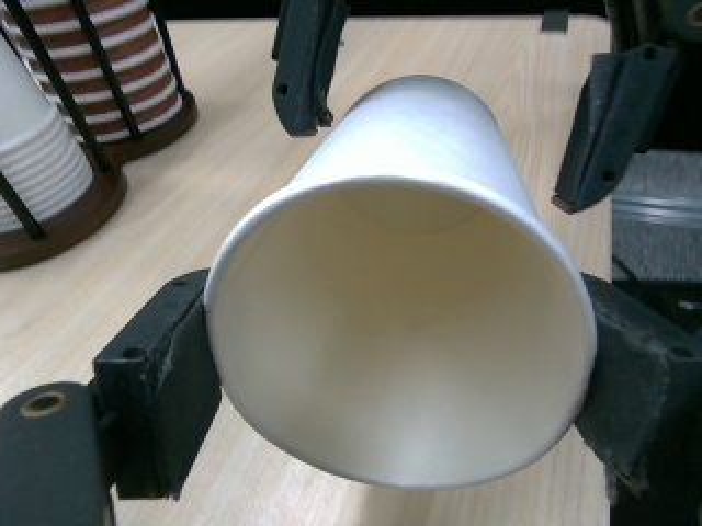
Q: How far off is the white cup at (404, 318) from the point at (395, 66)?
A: I'd say 32cm.
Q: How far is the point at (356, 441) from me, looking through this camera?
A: It's 9cm away.
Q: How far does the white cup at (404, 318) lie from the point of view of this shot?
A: Around 11cm.
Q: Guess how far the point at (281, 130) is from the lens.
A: About 33cm from the camera.
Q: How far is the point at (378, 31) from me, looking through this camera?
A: Roughly 45cm.
